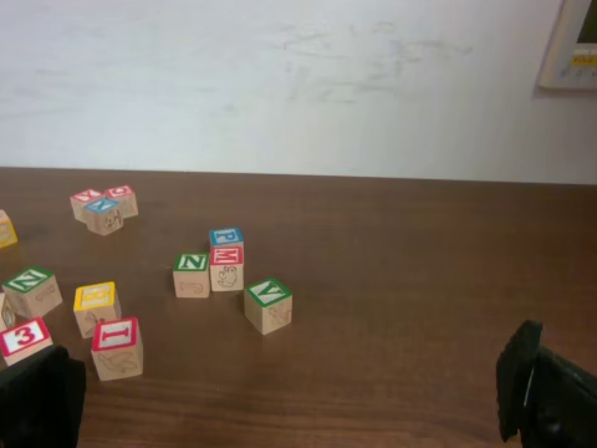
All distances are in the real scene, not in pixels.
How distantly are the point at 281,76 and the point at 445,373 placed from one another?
0.418 meters

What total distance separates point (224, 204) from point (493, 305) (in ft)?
1.078

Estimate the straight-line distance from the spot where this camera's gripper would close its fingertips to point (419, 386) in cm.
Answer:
24.0

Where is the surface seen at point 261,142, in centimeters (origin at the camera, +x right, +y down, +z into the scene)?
(-5.5, -12.1, 59.8)

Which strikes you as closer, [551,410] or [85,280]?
[551,410]

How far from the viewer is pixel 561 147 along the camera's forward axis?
1.999ft

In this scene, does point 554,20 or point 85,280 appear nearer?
point 85,280

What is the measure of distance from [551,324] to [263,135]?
41.7 cm

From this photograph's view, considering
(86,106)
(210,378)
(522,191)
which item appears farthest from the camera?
(522,191)

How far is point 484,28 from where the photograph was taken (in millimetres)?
526

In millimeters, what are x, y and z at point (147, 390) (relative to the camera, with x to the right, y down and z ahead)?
(-108, 118, 279)

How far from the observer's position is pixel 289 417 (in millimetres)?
269

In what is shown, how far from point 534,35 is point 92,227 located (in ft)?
1.958

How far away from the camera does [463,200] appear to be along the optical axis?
1.879 ft

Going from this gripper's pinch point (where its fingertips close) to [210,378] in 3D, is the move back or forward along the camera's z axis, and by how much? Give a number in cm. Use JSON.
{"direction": "forward", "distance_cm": 19.7}

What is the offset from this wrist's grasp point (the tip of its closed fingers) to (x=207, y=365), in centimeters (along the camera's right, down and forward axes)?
(-6.3, 7.3, 20.8)

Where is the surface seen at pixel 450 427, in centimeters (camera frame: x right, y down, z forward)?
(10.0, 13.4, 27.2)

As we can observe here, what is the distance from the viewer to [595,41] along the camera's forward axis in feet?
1.739

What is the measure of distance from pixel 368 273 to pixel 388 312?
5.9 cm

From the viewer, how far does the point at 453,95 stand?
569mm

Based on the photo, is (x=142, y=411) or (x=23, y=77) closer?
(x=142, y=411)

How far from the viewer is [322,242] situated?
46.1 centimetres

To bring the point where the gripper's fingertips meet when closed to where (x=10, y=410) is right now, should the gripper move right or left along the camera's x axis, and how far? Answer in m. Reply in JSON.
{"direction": "left", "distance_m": 0.043}

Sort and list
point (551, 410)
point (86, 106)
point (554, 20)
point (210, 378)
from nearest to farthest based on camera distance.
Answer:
point (551, 410) → point (210, 378) → point (554, 20) → point (86, 106)

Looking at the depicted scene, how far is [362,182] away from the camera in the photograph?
614 millimetres

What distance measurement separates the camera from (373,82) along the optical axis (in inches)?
21.96

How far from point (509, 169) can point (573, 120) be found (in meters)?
0.102
